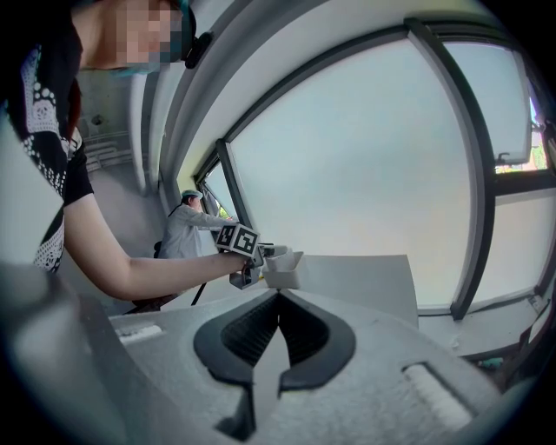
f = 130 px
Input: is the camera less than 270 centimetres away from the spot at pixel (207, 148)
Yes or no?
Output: Yes
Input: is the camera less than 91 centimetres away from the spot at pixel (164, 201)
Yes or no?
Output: No
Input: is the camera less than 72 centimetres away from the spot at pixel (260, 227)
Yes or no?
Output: No
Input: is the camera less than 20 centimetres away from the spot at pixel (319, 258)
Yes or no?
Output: No
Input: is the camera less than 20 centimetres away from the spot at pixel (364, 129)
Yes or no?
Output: No
